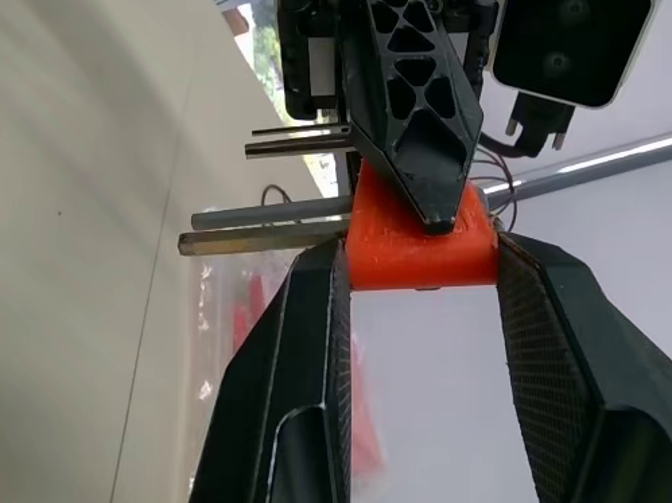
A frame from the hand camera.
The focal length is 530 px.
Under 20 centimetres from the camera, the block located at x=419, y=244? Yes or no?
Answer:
Yes.
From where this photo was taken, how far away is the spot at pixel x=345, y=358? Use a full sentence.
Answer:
The camera is separated from the spot at pixel x=345, y=358 by 8.3 centimetres.
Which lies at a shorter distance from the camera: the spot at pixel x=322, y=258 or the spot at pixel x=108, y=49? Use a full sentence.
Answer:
In this photo, of the spot at pixel x=322, y=258 and the spot at pixel x=108, y=49, the one closer to the camera is the spot at pixel x=322, y=258.
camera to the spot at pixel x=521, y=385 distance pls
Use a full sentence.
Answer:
Measured from the camera, the spot at pixel x=521, y=385 is 8.3 centimetres away.
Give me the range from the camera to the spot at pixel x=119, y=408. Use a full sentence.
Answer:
The spot at pixel x=119, y=408 has a depth from the camera of 32.0 centimetres.
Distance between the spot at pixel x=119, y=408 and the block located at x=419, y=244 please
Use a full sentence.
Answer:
Going straight from the spot at pixel x=119, y=408 to the block located at x=419, y=244 covers 28.2 centimetres.
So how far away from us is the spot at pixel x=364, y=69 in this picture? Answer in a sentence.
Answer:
The distance from the camera to the spot at pixel x=364, y=69 comes out to 11.1 centimetres.
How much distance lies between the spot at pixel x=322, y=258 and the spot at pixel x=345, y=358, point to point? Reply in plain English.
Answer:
Straight-line distance, the spot at pixel x=322, y=258 to the spot at pixel x=345, y=358: 1.6 centimetres.
